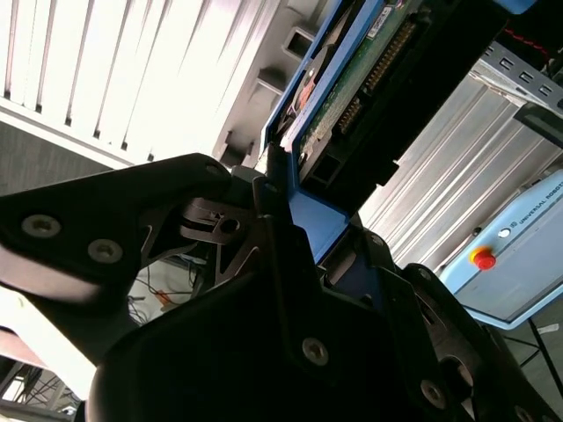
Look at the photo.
### What depth would a depth sensor at the camera report for the surface at (x=160, y=331)? Give it in mm. Use a full sentence.
The image puts the surface at (x=160, y=331) at a depth of 61 millimetres.

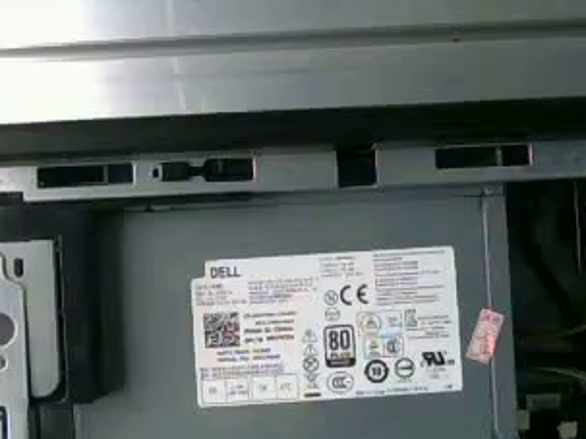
### What depth would a depth sensor at the camera report for the surface at (x=488, y=422)? Give it in mm. Use a full sentence.
The image puts the surface at (x=488, y=422) at a depth of 220 millimetres.

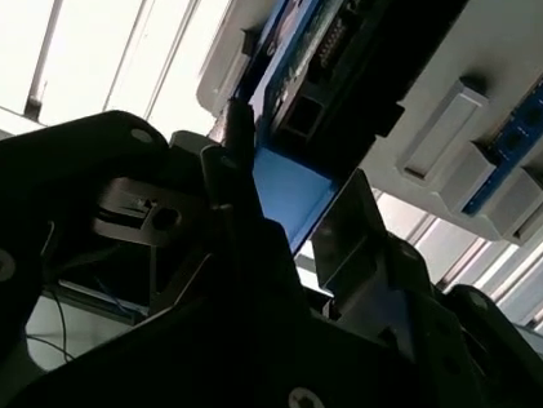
### What depth would a depth sensor at the camera report for the surface at (x=169, y=29)? Give it in mm. Use a full sentence.
The image puts the surface at (x=169, y=29) at a depth of 255 millimetres.

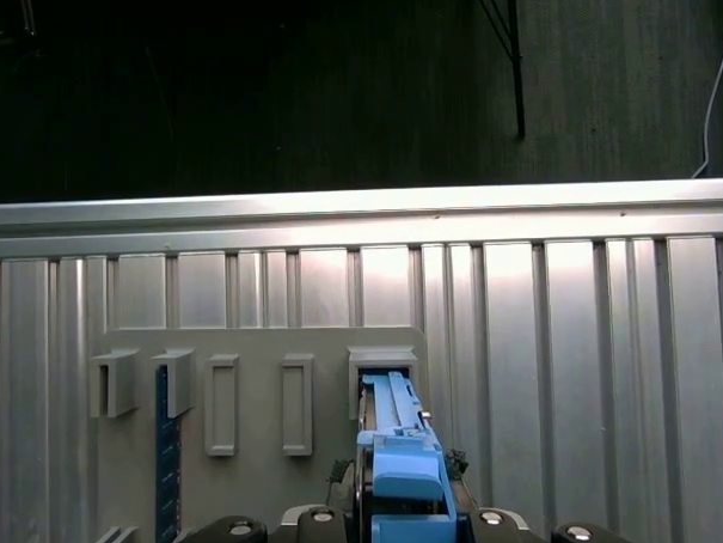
### What depth would a depth sensor at the camera report for the surface at (x=41, y=115)? Give it in mm. Use a full sentence.
The image puts the surface at (x=41, y=115) at a depth of 1153 millimetres.

